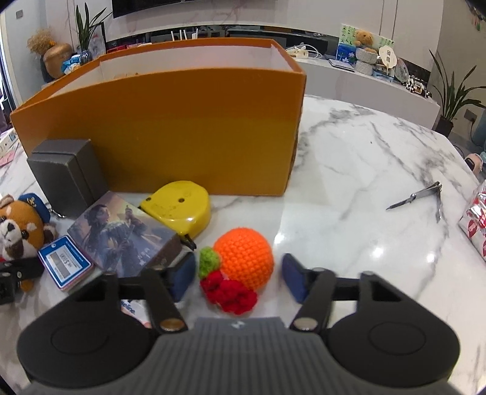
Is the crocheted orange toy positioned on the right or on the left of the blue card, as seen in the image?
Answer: Right.
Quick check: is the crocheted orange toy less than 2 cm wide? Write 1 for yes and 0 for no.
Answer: 0
